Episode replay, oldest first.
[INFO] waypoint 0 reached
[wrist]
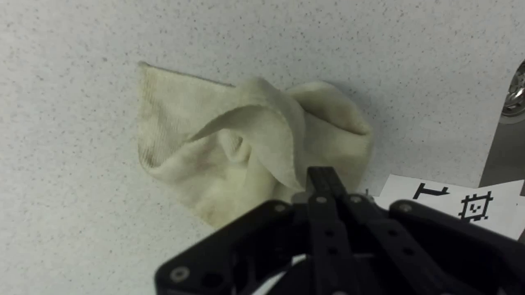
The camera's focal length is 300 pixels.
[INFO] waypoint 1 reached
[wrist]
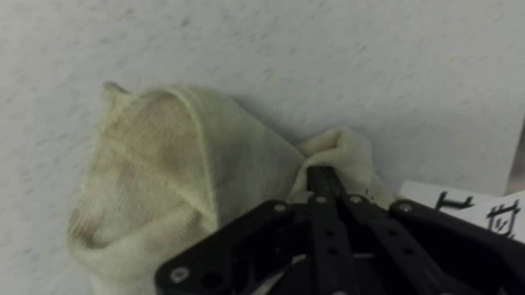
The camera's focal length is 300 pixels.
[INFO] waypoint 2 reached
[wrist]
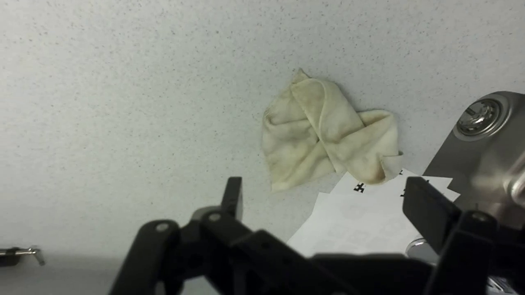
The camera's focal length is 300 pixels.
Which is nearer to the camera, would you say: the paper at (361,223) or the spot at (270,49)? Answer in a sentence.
Depth-wise, of the paper at (361,223) and the spot at (270,49), the nearer is the spot at (270,49).
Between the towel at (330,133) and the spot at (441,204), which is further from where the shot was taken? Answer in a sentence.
Between the spot at (441,204) and the towel at (330,133), the more distant from the lens is the towel at (330,133).
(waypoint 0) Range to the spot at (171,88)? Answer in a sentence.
The spot at (171,88) is at a depth of 23.5 centimetres.
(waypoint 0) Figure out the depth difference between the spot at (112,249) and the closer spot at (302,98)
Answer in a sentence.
Along the optical axis, the spot at (112,249) is offset behind the spot at (302,98) by 6.9 centimetres.
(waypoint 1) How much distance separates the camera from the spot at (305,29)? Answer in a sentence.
Measured from the camera, the spot at (305,29) is 15.8 centimetres away.
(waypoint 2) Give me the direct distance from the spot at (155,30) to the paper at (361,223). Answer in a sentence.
The paper at (361,223) lies at a distance from the spot at (155,30) of about 45.5 centimetres.
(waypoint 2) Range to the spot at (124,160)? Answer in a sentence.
The z-distance from the camera to the spot at (124,160) is 43.6 centimetres.
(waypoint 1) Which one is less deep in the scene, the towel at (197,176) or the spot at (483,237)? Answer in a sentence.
In the comparison between the towel at (197,176) and the spot at (483,237), the closer to the camera is the spot at (483,237).
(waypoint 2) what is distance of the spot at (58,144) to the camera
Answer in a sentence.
Looking through the camera, the spot at (58,144) is about 41.7 centimetres away.
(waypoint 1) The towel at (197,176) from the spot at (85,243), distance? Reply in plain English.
Straight-line distance, the towel at (197,176) to the spot at (85,243): 6.4 centimetres.
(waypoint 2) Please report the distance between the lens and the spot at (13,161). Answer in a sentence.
The spot at (13,161) sits 43.1 centimetres from the camera.
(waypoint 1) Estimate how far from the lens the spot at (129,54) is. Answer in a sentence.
The distance between the lens and the spot at (129,54) is 13.7 centimetres.
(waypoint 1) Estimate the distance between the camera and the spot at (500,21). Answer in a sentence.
Seen from the camera, the spot at (500,21) lies at a depth of 19.4 centimetres.
